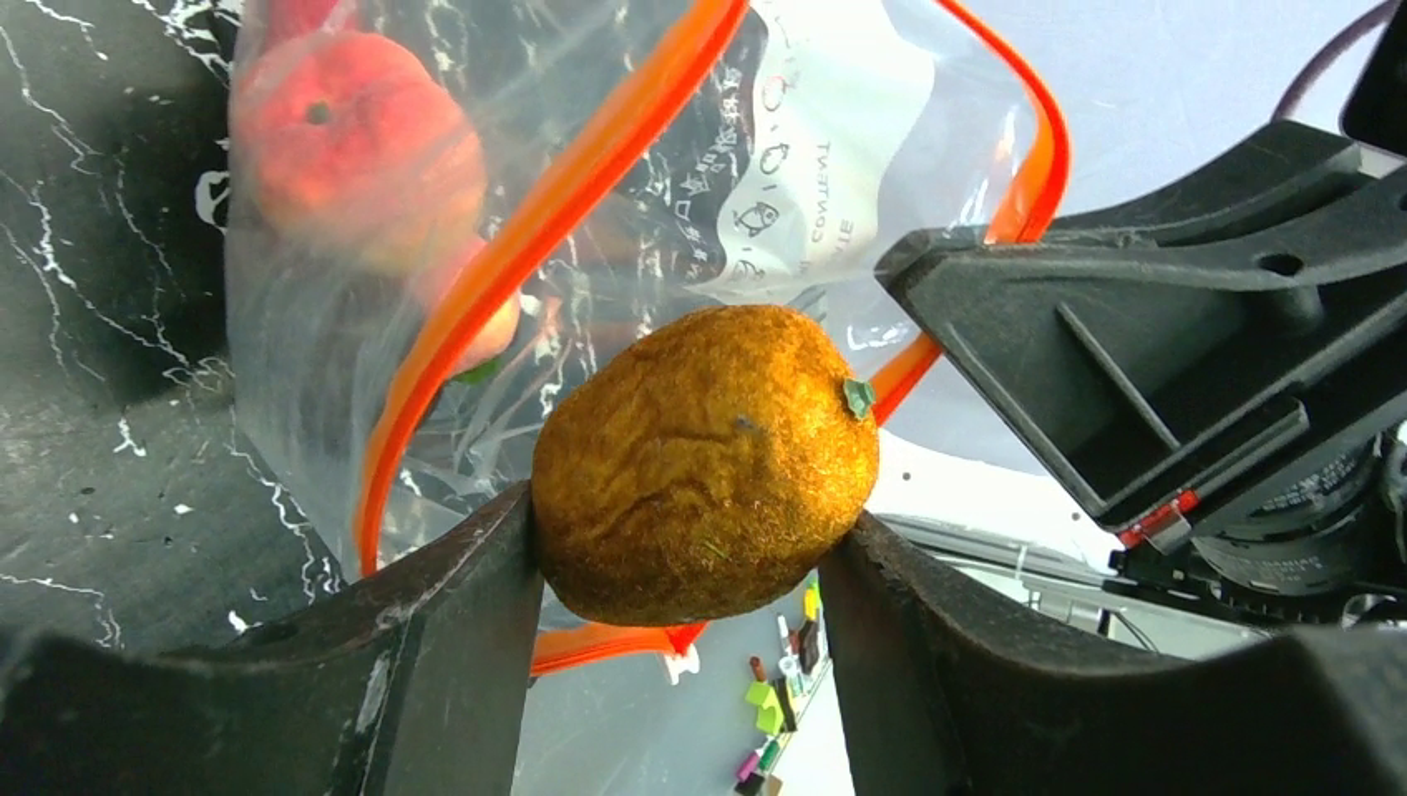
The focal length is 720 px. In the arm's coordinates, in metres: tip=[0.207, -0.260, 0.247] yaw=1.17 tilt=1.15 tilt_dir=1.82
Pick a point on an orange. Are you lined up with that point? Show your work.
Orange: pixel (705, 463)
Going straight down, the gripper lands at: (143, 368)
Offset right in the picture ≈ -0.030 m (as if seen from straight overhead; perspective puts the point's pixel right of the landing spot)
Offset up in the picture ≈ 0.021 m (as if seen from straight overhead; perspective puts the point's pixel below the landing spot)
Picture right, in the arm's axes = (cos(yaw), sin(yaw)) = (cos(1.17), sin(1.17)) = (0.390, 0.921)
Picture up, in the arm's axes = (-sin(yaw), cos(yaw)) = (-0.921, 0.390)
Move = offset right × picture right + offset up × picture up = -0.030 × (0.390, 0.921) + 0.021 × (-0.921, 0.390) = (-0.031, -0.019) m
New position = tip + move = (0.207, -0.260) + (-0.031, -0.019) = (0.176, -0.279) m
Length of the move = √((-0.031)² + (-0.019)²) = 0.036 m
Lined up (within 0.02 m)? 0.036 ≥ 0.02, so no
